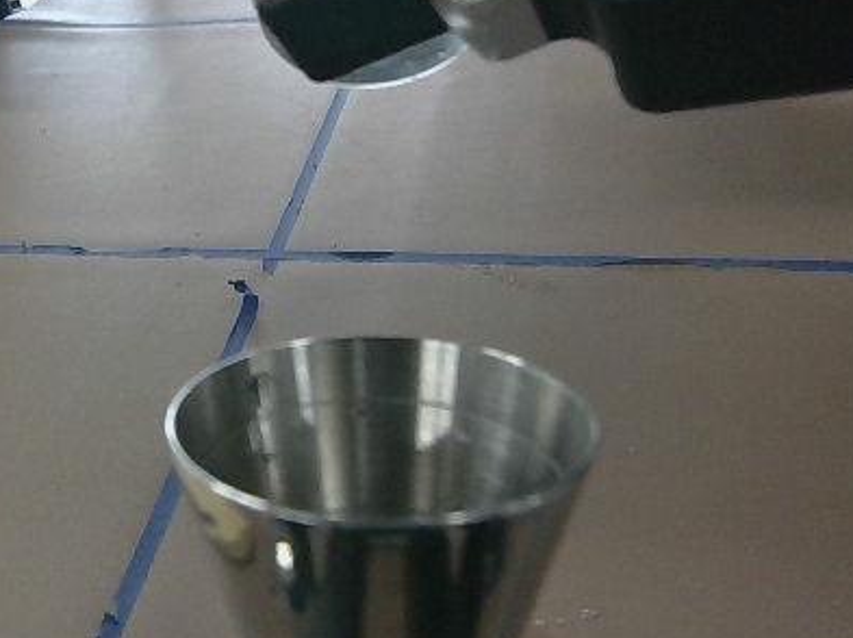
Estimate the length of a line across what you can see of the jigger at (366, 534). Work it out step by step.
Actual size ≈ 6.3 cm
Edges: (209, 534), (563, 534)
Apparent size = 563 - 209 = 354 px
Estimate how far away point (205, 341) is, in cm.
56.9
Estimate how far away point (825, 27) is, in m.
0.121
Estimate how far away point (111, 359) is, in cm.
56.7
